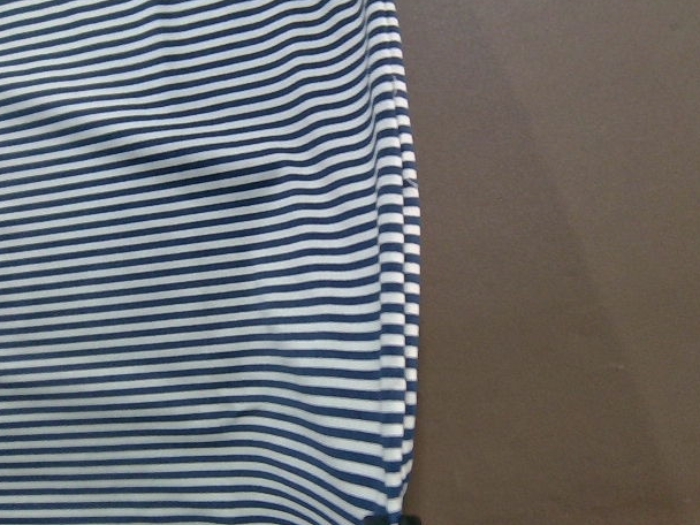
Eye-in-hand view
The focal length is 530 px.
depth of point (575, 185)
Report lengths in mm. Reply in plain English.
Along the camera's viewing axis, point (575, 185) is 205 mm out.

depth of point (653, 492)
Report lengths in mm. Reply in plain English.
Point (653, 492) is at a depth of 197 mm.

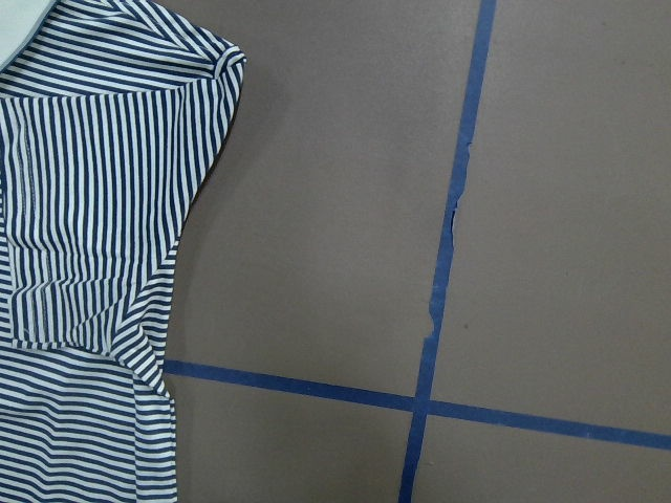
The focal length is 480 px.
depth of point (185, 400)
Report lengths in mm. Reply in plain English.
Along the camera's viewing axis, point (185, 400) is 325 mm out.

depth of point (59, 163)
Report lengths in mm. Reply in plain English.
Point (59, 163) is at a depth of 323 mm.

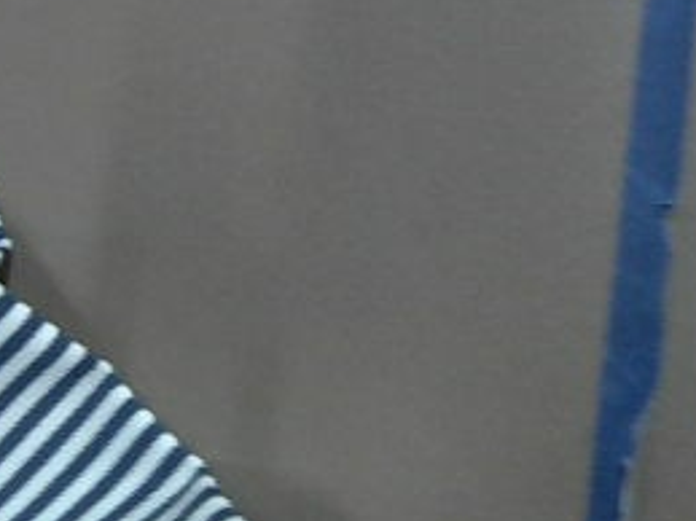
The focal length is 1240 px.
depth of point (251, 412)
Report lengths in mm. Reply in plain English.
Along the camera's viewing axis, point (251, 412) is 232 mm out.

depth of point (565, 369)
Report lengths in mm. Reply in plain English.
Point (565, 369) is at a depth of 220 mm.

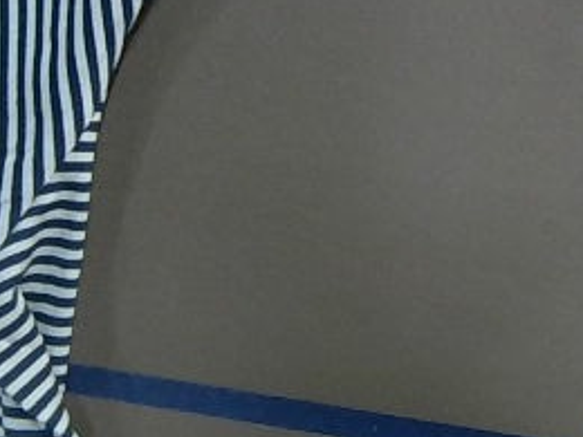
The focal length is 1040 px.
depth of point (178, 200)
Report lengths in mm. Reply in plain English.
Along the camera's viewing axis, point (178, 200) is 335 mm out.

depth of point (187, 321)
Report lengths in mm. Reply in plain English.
Point (187, 321) is at a depth of 337 mm.

